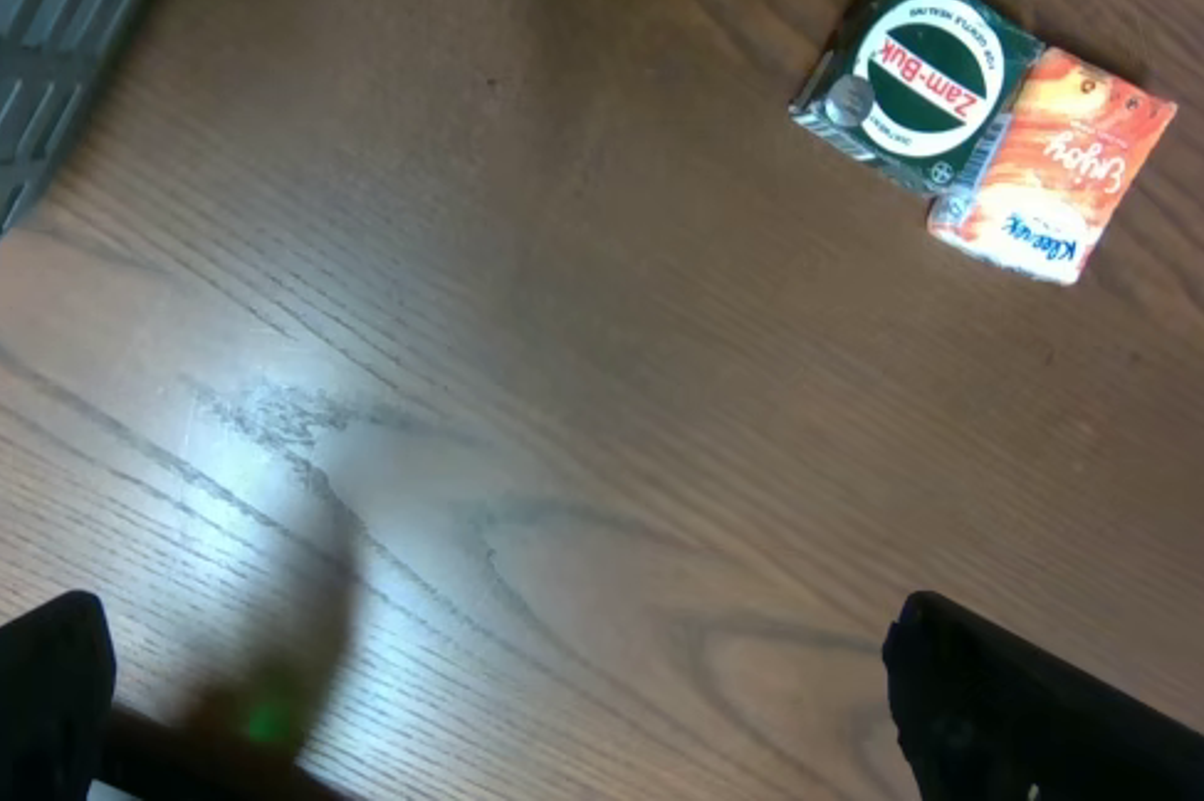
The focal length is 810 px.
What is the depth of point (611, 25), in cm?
30.3
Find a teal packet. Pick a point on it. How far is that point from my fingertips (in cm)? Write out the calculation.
Where the fingertips would meet: pixel (485, 642), depth ≈ 9.5 cm
Teal packet: pixel (908, 95), depth ≈ 28.8 cm
Ahead = object depth − fingertip depth = 28.8 − 9.5 = 19.3 cm
Right of the fingertips ≈ 15.1 cm
Down from the fingertips ≈ -12.9 cm
Total distance = √(ahead² + right² + down²) = √(19.3² + 15.1² + (-12.9)²) = 27.7 cm
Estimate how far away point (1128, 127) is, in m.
0.286
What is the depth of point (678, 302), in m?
0.328
